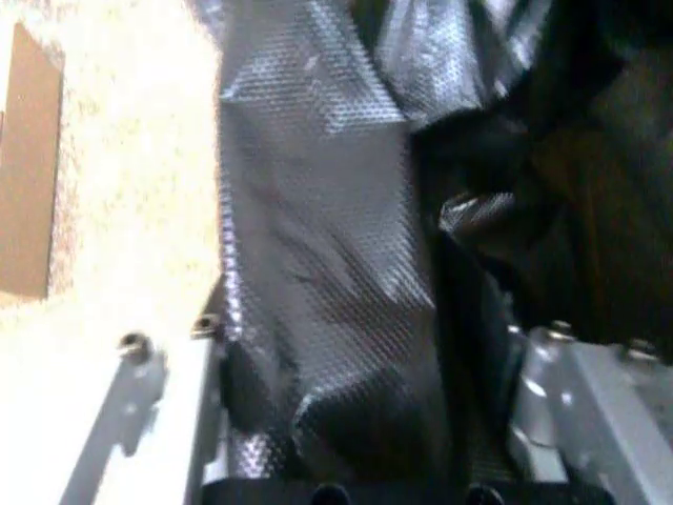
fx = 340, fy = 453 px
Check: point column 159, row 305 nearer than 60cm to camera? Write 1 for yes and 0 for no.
1
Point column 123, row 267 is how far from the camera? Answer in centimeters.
Roughly 32.2cm from the viewpoint.
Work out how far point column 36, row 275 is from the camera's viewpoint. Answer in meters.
0.312m from the camera.
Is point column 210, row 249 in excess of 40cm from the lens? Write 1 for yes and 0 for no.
0
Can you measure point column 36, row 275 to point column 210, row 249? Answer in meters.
I get 0.158m.
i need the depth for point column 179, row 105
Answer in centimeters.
About 35.0cm from the camera.
